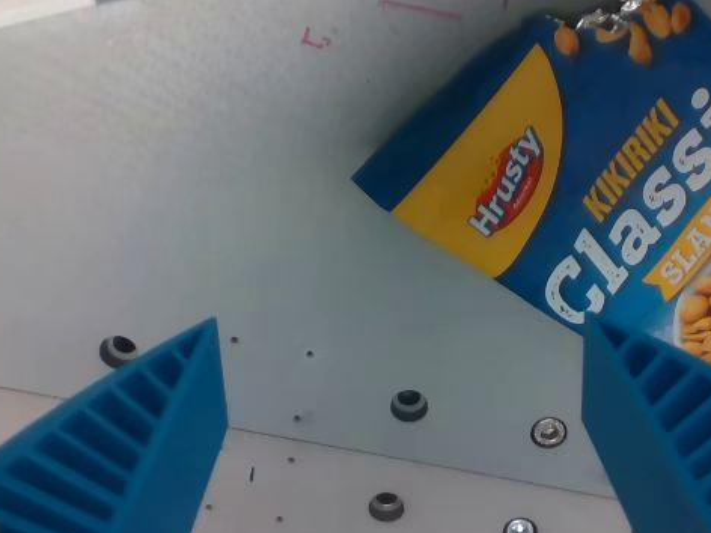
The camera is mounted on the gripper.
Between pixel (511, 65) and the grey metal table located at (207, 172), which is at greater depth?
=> I'd go with the grey metal table located at (207, 172).
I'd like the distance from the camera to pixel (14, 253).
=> It's about 49.8 cm away.
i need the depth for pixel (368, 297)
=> Looks like 50.1 cm.
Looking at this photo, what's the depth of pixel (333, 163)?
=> I'd say 46.7 cm.
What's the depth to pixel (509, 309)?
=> 50.1 cm.
